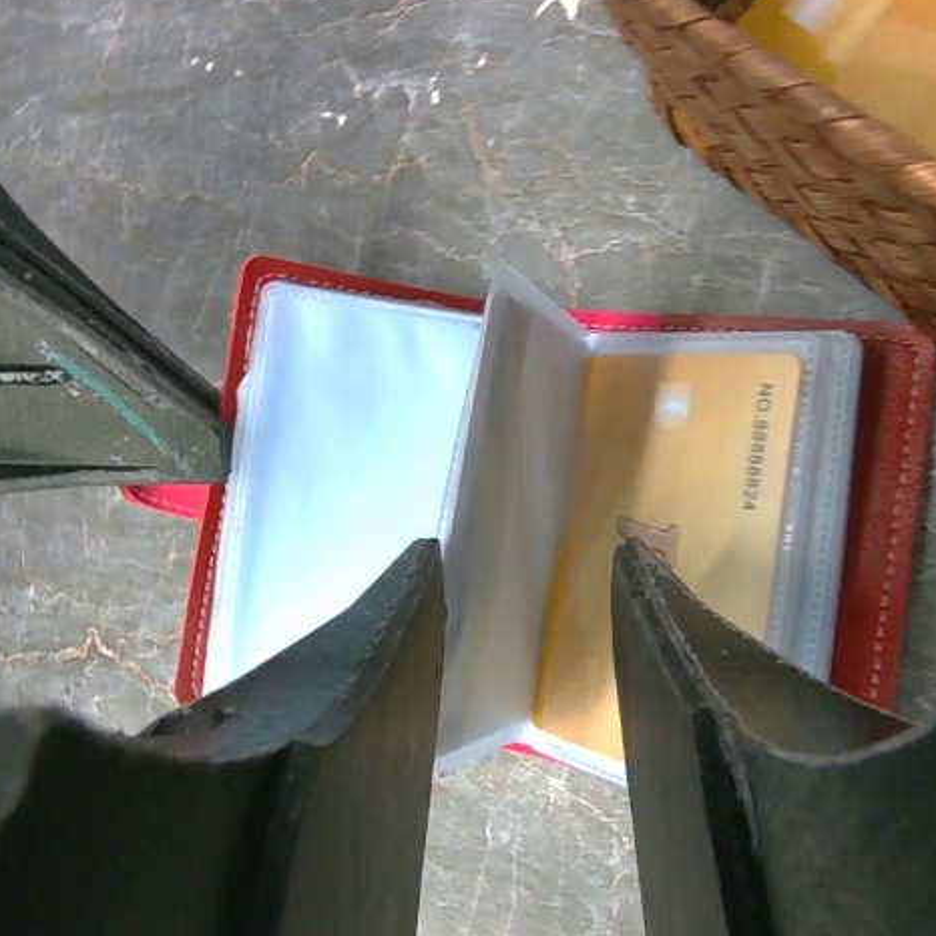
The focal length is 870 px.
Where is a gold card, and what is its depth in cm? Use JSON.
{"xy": [687, 422], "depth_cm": 17.8}
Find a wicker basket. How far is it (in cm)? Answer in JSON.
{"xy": [900, 221], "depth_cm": 12.1}
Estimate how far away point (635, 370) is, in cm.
18.6
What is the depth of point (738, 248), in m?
0.190
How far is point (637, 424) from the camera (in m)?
0.183
